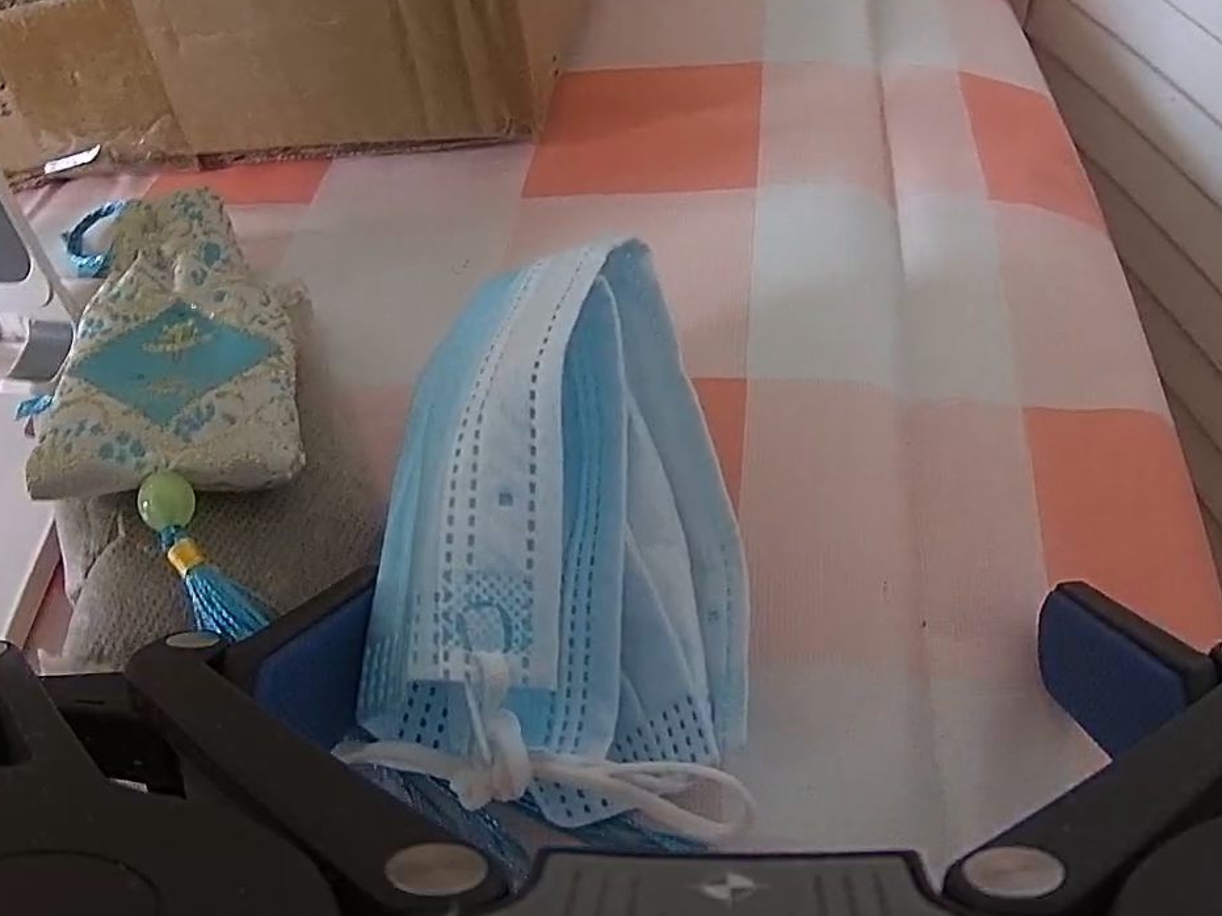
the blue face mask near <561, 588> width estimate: 46 mm
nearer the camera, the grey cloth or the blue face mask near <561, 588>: the blue face mask
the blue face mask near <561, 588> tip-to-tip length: 77 mm
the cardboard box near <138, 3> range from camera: 194 mm
